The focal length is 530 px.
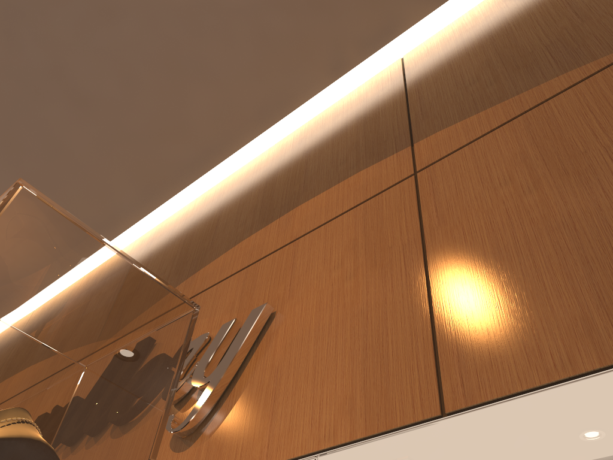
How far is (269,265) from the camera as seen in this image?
1759 mm

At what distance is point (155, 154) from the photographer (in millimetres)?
2443

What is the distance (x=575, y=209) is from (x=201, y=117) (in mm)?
1633

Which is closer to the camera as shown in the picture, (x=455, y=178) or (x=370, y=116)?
(x=455, y=178)

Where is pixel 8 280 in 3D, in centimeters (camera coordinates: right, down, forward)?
(-43, 7, 77)

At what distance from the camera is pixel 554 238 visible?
1.06 meters

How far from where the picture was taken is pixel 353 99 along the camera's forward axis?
7.01 ft

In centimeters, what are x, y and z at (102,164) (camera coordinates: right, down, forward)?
(-96, -31, 251)

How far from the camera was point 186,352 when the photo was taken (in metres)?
0.98

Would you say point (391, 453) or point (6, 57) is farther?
point (6, 57)

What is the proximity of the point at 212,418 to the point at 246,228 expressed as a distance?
2.62 ft

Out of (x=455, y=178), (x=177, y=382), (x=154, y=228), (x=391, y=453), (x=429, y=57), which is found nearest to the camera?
(x=177, y=382)

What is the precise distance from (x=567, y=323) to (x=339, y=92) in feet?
4.95

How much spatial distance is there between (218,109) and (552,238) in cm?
156

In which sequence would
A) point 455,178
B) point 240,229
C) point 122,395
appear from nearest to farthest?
1. point 122,395
2. point 455,178
3. point 240,229

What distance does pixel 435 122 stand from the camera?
1624mm

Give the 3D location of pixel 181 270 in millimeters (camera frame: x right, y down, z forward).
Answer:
(-526, 170, 2227)

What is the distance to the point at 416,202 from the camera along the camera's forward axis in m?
1.44

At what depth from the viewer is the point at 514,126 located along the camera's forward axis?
1363 millimetres

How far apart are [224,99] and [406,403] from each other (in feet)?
5.13

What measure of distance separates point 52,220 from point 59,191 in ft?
6.41

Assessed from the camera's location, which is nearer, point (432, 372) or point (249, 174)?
point (432, 372)

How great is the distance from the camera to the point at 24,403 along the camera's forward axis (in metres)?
0.72
